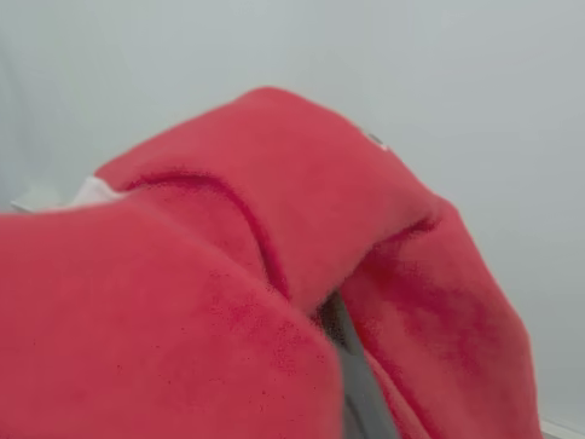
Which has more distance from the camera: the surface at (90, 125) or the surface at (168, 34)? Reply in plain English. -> Probably the surface at (90, 125).
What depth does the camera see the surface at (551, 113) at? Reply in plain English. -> Close to 47 cm.
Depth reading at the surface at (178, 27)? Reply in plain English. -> Approximately 64 cm.
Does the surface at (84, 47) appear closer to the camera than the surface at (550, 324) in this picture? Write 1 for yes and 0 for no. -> 0
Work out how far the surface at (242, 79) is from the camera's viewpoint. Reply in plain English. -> Around 63 cm.
